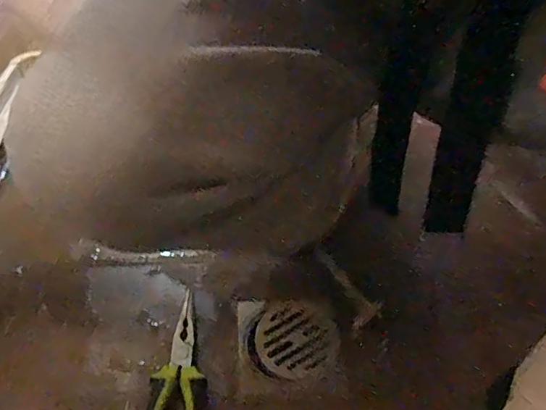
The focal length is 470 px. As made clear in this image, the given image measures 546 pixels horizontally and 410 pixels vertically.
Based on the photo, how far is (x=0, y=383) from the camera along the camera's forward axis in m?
0.444

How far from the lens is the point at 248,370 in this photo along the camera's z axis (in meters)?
0.474

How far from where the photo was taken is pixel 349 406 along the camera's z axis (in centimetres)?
44.5

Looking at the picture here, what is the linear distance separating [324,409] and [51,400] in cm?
25.3

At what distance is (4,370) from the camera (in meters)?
0.452

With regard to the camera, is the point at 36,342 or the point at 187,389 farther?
the point at 36,342

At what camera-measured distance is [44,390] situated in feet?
1.457

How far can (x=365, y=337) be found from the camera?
0.484 metres

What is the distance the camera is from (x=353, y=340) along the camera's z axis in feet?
1.591

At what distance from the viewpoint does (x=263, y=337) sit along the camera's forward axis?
496 millimetres

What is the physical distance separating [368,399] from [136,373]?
0.726 ft

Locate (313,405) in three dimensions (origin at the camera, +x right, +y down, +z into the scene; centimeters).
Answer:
(3.8, 19.1, 45.2)

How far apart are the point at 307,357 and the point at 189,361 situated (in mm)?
120

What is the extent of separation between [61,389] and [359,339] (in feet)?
0.958

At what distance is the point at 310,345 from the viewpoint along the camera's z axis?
48.9cm

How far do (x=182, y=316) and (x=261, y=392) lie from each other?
0.354 feet

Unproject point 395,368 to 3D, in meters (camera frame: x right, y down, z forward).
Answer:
(0.118, 0.158, 0.457)

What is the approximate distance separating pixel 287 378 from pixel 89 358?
0.645 feet

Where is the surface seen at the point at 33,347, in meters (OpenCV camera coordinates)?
(-0.238, 0.141, 0.470)

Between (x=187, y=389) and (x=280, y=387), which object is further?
(x=280, y=387)
